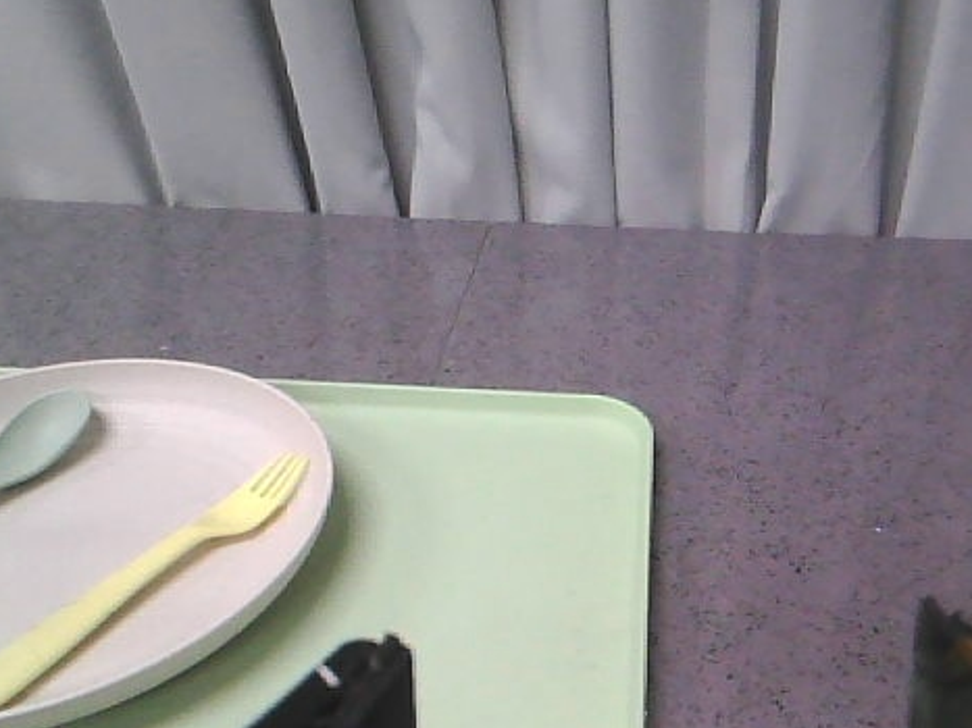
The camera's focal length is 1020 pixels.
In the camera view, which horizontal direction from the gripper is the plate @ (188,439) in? Left.
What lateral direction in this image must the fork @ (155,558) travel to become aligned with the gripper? Right.
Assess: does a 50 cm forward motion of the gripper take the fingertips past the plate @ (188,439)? Yes.
